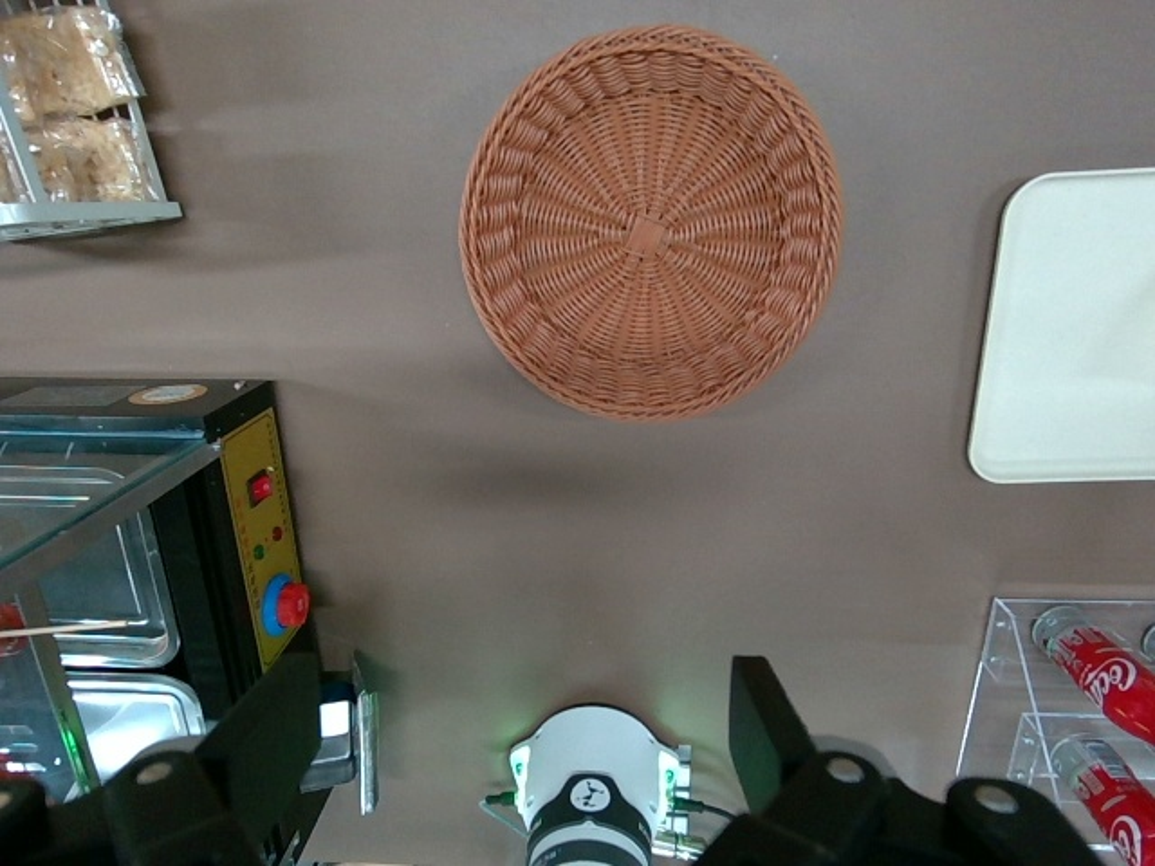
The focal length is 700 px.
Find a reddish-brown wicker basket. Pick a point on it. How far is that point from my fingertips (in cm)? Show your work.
Where the fingertips would meet: pixel (530, 666), depth ≈ 16.3 cm
Reddish-brown wicker basket: pixel (652, 208), depth ≈ 57.0 cm
Ahead = object depth - fingertip depth = 57.0 - 16.3 = 40.7 cm
Right of the fingertips ≈ 6.9 cm
Down from the fingertips ≈ -24.3 cm
Straight-line distance = √(ahead² + right² + down²) = √(40.7² + 6.9² + (-24.3)²) = 47.9 cm
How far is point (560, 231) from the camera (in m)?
0.581
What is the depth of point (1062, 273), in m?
0.573
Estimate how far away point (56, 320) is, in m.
0.651
